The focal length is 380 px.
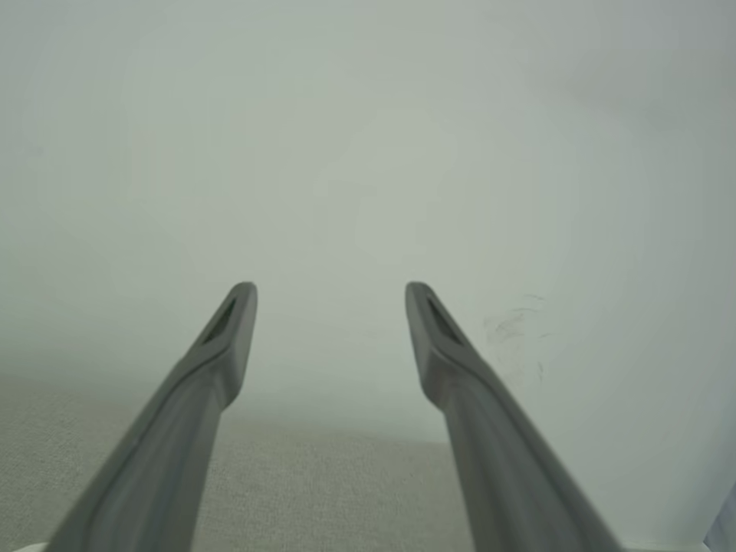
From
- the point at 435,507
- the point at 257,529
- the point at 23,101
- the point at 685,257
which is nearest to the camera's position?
the point at 257,529

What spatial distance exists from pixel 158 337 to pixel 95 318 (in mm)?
101

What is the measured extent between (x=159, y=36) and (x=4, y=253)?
0.397 metres

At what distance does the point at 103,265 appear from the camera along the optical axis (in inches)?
20.30

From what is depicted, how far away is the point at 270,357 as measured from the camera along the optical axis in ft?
1.897

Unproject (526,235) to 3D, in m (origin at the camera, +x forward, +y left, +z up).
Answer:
(0.581, -0.233, 0.060)

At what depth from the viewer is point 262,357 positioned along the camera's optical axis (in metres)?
0.576

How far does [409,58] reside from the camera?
50.9 centimetres

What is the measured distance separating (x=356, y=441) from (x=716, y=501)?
0.808 metres

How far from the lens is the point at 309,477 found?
347 millimetres

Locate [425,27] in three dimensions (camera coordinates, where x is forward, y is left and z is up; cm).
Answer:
(50.3, -7.6, 33.4)

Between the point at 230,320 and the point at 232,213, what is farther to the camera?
the point at 232,213

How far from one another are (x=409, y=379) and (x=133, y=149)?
0.539m

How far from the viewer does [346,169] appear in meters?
0.529

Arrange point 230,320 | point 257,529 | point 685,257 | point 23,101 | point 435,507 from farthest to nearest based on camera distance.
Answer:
1. point 685,257
2. point 23,101
3. point 435,507
4. point 257,529
5. point 230,320

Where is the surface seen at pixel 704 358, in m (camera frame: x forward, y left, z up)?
(0.671, -0.564, -0.139)

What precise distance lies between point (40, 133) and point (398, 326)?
0.593 meters

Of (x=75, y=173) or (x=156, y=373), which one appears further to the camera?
(x=156, y=373)

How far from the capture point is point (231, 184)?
514 mm

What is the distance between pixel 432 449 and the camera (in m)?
0.453

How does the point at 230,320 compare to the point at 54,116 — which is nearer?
the point at 230,320

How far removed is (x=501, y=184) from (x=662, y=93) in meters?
0.262

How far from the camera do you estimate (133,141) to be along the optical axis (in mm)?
485
